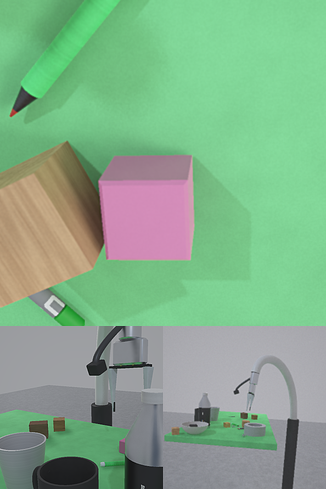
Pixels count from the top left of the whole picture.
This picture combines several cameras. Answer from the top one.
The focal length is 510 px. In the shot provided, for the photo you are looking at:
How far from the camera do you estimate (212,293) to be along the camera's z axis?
226mm

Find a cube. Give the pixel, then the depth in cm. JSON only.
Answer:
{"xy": [29, 225], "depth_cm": 17.8}

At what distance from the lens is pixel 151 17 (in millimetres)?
191

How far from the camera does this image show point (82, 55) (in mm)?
198

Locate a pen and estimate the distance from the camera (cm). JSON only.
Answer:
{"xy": [73, 37], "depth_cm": 18.7}

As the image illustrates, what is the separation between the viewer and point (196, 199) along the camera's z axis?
0.212 metres

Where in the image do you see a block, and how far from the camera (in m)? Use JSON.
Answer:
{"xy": [147, 207], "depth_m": 0.181}

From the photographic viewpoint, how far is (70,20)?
18.7 cm

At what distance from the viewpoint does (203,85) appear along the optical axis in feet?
0.645

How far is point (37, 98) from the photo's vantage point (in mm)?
200

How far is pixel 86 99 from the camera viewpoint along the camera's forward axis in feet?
0.667
